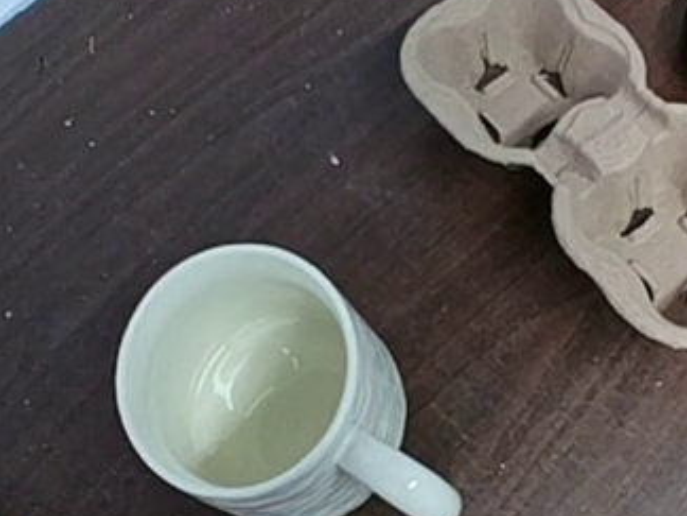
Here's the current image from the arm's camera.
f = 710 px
<question>Point (132, 139) and point (304, 287): which of them is farther from the lens?
a. point (304, 287)
b. point (132, 139)</question>
<answer>b</answer>
<question>If I drew a straight line from point (569, 340) to point (316, 54), how long would it be?
a. 427 millimeters
b. 215 millimeters</question>
<answer>b</answer>
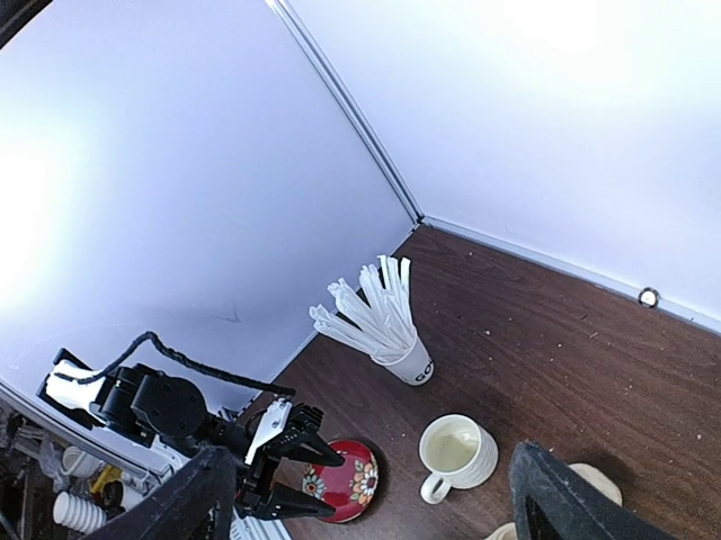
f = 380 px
<question>Point (329, 272) and point (564, 110): which of them is farther from the lens?
a. point (564, 110)
b. point (329, 272)</question>
<answer>b</answer>
<question>If I drew a straight line from point (562, 289) to point (210, 219), how long would it be?
a. 215 millimeters
b. 389 millimeters
c. 702 millimeters</question>
<answer>c</answer>
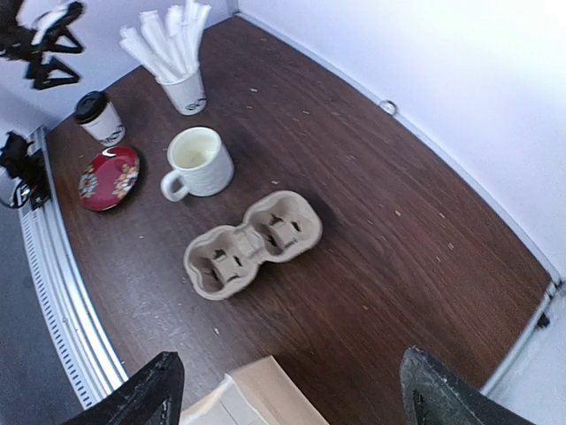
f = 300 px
<question>Point (273, 118) and point (397, 349): which of them is farther from the lens?
a. point (273, 118)
b. point (397, 349)</question>
<answer>a</answer>
<question>If I drew a straight line from point (373, 399) to point (149, 374), how long would it be?
a. 280 millimeters
b. 418 millimeters</question>
<answer>b</answer>
